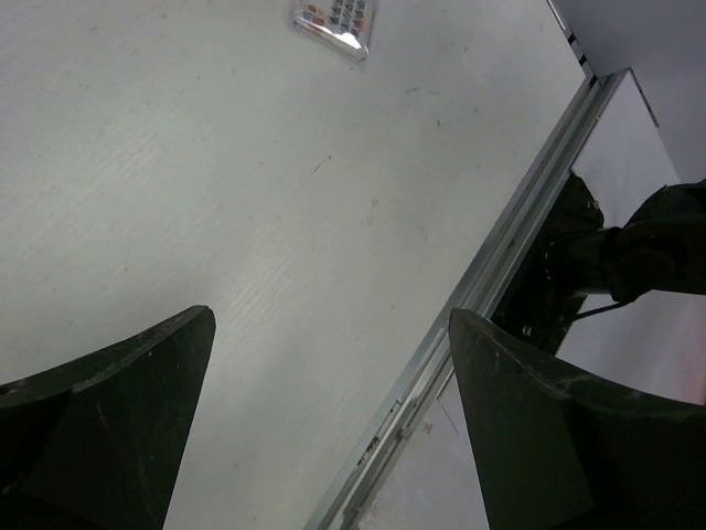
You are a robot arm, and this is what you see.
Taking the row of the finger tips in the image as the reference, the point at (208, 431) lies below it.
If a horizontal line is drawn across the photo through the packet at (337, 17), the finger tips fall below it.
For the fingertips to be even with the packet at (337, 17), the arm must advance 26.1 centimeters.
